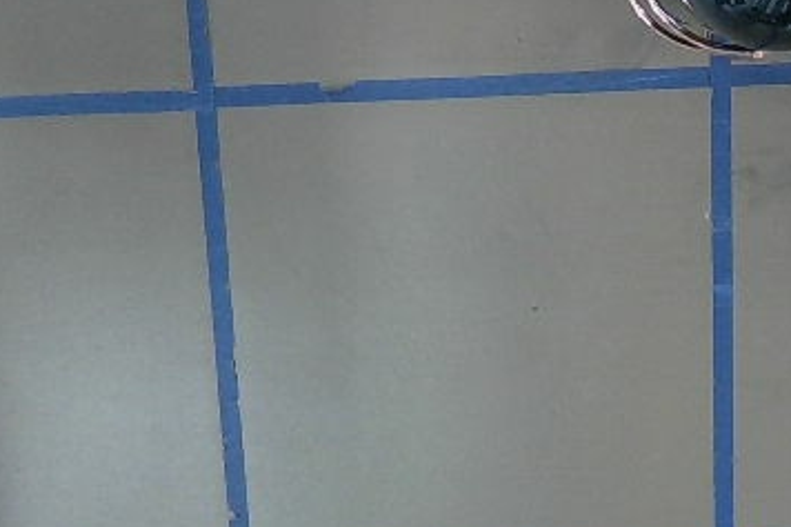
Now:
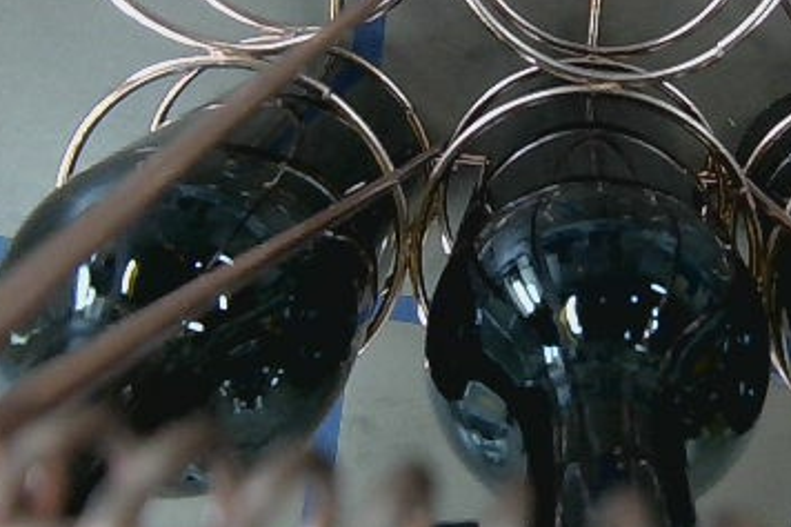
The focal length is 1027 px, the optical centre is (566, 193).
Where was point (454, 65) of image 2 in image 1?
out of view
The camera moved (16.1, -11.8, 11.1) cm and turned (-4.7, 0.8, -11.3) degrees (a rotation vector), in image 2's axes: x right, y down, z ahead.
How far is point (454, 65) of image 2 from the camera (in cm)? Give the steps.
Same point in image 1: out of view, so can't triangulate
Depth by eye ≈ 35.0 cm
